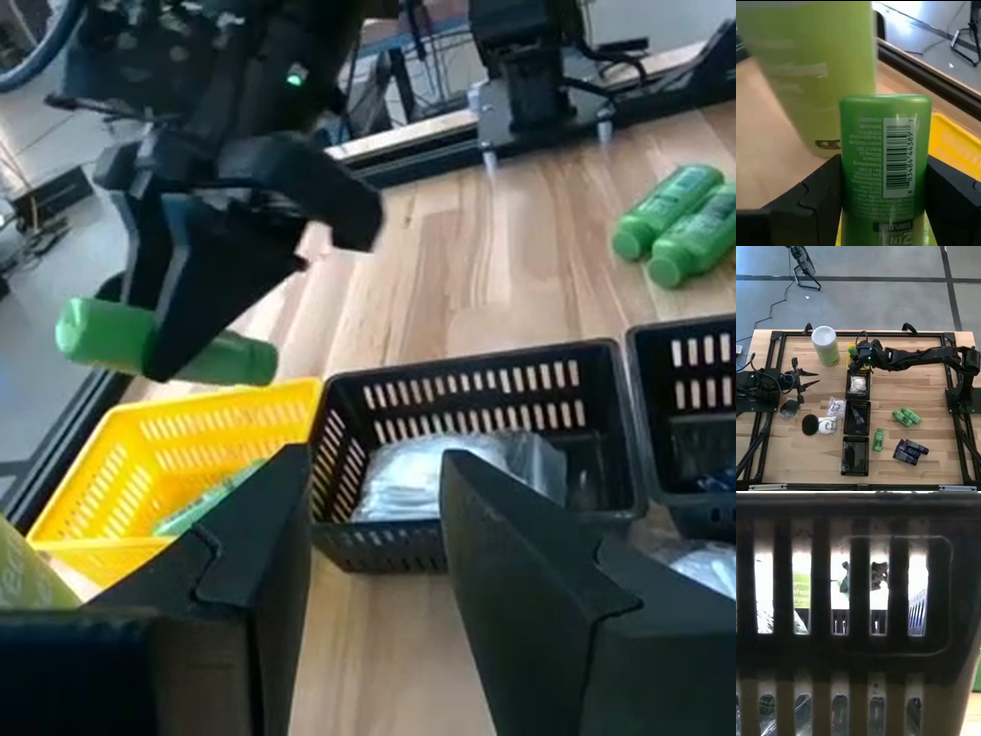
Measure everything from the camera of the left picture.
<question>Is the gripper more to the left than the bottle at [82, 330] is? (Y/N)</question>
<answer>N</answer>
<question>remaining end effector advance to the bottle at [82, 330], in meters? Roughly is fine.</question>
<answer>To be level with the bottle at [82, 330], the gripper must still advance 0.15 m.</answer>
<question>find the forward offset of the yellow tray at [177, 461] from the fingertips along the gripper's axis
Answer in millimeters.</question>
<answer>The forward offset of the yellow tray at [177, 461] from the gripper's fingertips along the gripper's axis is 288 mm.</answer>
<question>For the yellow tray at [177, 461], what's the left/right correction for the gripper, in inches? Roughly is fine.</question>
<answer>Measured sideways from the fingers, the position of the yellow tray at [177, 461] is 4 in to the left.</answer>
